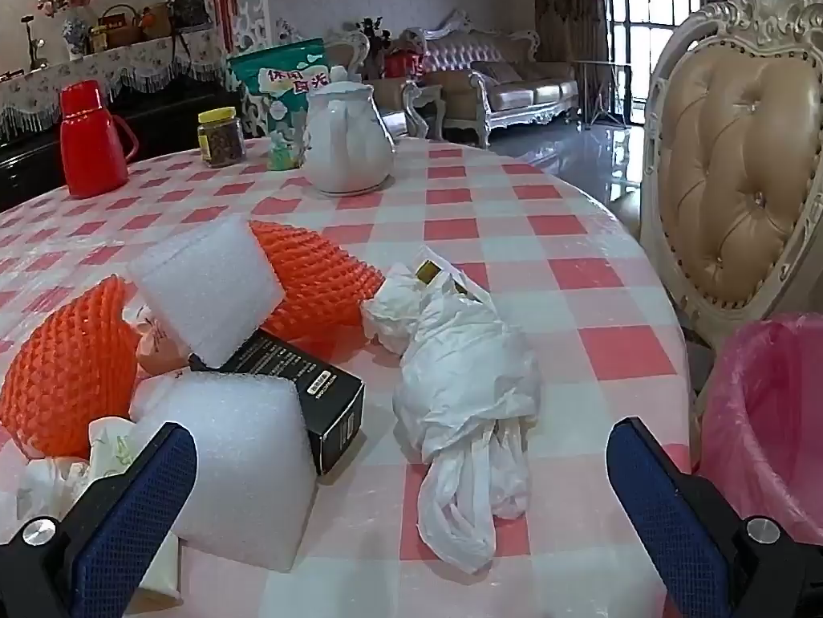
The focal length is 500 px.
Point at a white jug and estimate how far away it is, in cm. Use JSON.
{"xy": [348, 141], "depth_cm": 59.9}
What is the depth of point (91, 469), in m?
0.18
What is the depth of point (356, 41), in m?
3.55
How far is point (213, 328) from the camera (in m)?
0.21
